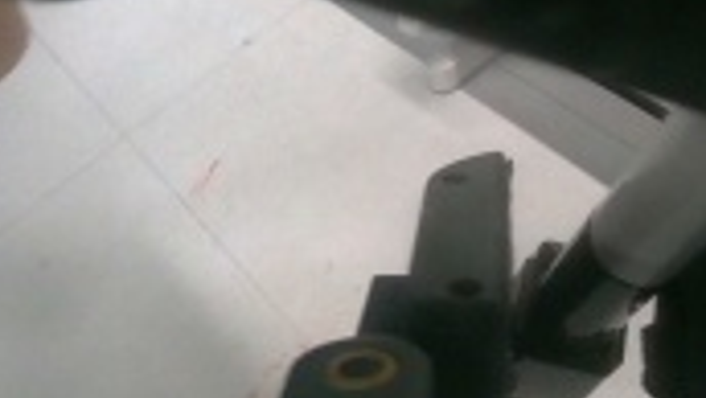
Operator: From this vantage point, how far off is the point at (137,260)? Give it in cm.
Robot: 26.5 centimetres
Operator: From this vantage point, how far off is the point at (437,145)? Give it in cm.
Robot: 24.7 centimetres
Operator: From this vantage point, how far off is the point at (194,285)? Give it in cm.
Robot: 25.1 centimetres
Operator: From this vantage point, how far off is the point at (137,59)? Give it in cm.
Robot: 32.6 centimetres
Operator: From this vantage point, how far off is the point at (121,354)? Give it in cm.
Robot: 24.7 centimetres
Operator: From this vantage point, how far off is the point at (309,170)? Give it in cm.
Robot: 26.1 centimetres
